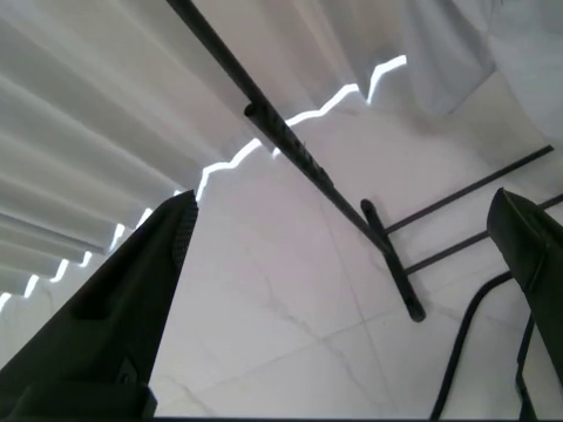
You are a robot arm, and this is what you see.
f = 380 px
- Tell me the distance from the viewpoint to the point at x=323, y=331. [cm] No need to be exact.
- From the lens, the point at x=323, y=331 is about 115 cm away.
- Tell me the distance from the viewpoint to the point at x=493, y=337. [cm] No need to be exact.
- From the lens, the point at x=493, y=337 is about 93 cm away.
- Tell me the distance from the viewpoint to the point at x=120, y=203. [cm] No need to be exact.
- From the lens, the point at x=120, y=203 is about 159 cm away.
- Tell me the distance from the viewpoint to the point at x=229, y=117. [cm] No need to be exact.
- From the lens, the point at x=229, y=117 is about 141 cm away.
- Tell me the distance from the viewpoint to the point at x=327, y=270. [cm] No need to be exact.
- From the lens, the point at x=327, y=270 is about 122 cm away.
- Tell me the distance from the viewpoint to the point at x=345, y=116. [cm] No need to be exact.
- From the lens, the point at x=345, y=116 is about 143 cm away.
